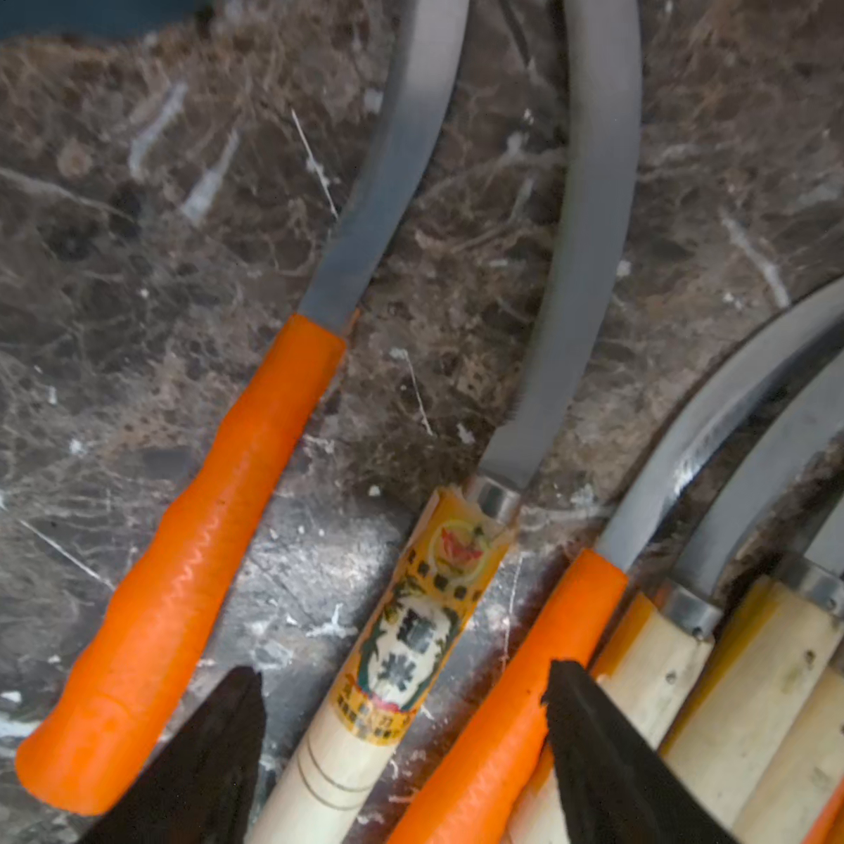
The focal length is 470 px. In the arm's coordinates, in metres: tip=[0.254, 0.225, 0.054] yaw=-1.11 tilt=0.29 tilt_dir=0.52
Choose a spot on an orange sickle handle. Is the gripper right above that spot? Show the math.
Orange sickle handle: pixel (81, 757)
Going straight down, the gripper lands at: (410, 618)
Offset right in the picture: about -0.087 m
Offset up in the picture: about -0.037 m
Picture right, in the arm's axes = (cos(yaw), sin(yaw)) = (cos(-1.11), sin(-1.11)) = (0.445, -0.896)
Picture up, in the arm's axes = (-sin(yaw), cos(yaw)) = (0.896, 0.445)
Move = offset right * picture right + offset up * picture up = -0.087 * (0.445, -0.896) + (-0.037) * (0.896, 0.445) = (-0.072, 0.061) m
Goal = tip + move = (0.254, 0.225) + (-0.072, 0.061) = (0.182, 0.286) m
Length of the move = sqrt((-0.072)^2 + 0.061^2) = 0.094 m
Lined up (within 0.02 m)? 0.094 >= 0.02, so no
